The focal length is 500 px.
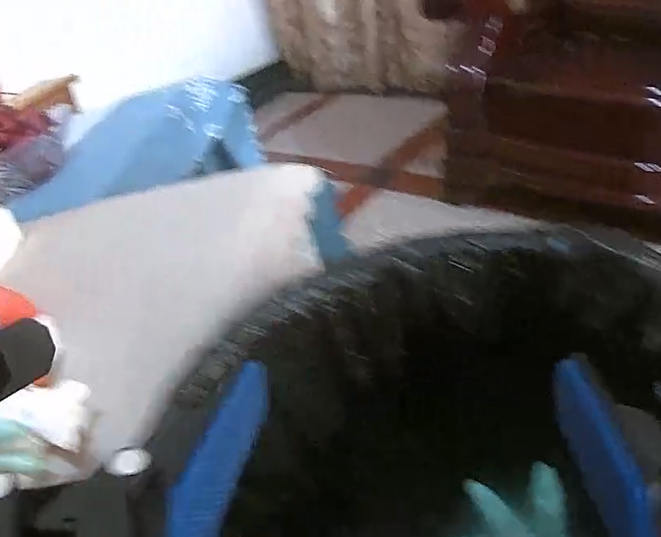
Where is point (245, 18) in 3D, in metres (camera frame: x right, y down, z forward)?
(-0.488, -1.299, 2.366)

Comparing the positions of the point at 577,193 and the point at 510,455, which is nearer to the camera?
the point at 510,455

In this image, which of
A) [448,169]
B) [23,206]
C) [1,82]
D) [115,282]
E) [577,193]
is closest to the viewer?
[115,282]

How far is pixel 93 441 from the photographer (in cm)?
28.3

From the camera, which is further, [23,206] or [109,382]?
[23,206]

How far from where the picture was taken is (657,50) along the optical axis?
1.08m

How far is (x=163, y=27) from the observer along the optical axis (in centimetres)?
202.5

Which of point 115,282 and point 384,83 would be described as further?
point 384,83

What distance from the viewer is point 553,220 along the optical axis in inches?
43.88

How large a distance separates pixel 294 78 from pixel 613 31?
68.03 inches

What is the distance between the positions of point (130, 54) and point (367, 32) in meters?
1.07

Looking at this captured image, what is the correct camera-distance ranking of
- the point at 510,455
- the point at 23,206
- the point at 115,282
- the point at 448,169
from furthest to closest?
1. the point at 448,169
2. the point at 23,206
3. the point at 115,282
4. the point at 510,455

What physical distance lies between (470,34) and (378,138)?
0.71 meters

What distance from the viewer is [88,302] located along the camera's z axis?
1.353ft

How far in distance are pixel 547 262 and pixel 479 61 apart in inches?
37.58

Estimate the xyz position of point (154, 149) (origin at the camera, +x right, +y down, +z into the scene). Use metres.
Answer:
(-0.312, -0.200, 0.811)

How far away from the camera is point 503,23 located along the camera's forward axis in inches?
41.65

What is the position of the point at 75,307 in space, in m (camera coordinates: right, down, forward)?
(-0.234, 0.037, 0.410)

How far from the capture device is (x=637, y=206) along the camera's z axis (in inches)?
36.49

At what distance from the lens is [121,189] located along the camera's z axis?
2.301 feet

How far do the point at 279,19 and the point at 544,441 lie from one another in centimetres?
250.8

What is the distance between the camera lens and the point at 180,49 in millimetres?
2134

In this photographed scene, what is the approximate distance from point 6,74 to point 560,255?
6.677 ft
